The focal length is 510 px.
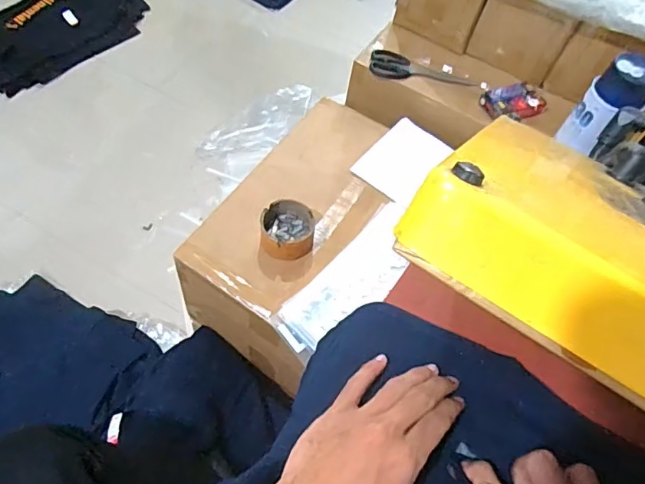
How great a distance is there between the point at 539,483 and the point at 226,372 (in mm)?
596

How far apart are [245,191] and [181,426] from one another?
0.41 m

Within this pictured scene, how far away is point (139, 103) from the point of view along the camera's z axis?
170.5 centimetres

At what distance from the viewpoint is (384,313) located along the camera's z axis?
0.49 m

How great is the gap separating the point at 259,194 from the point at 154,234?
0.66 meters

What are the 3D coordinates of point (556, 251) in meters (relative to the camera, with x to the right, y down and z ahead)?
(0.085, 0.003, 0.190)

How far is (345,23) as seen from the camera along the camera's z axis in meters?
1.85

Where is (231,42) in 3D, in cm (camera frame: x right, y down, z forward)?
(-33.3, -72.7, 180.6)

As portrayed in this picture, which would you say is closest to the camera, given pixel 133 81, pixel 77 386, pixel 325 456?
pixel 325 456

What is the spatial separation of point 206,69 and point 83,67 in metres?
0.42

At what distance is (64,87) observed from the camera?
5.116 feet

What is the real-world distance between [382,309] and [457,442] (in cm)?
12.9

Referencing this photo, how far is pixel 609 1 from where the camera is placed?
737 millimetres

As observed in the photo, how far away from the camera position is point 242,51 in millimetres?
1810

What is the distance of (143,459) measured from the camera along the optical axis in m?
0.82

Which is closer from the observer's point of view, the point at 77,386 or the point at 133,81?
the point at 77,386

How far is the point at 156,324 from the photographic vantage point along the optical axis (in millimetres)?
1164

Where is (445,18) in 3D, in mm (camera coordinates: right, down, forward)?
(215, -394, 899)

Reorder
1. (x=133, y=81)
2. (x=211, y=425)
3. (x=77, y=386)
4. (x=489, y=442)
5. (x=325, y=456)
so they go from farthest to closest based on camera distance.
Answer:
1. (x=133, y=81)
2. (x=77, y=386)
3. (x=211, y=425)
4. (x=489, y=442)
5. (x=325, y=456)

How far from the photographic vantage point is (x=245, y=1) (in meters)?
1.78

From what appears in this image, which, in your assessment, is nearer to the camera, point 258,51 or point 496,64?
point 496,64

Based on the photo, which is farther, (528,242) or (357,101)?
(357,101)

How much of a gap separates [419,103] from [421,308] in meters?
0.51
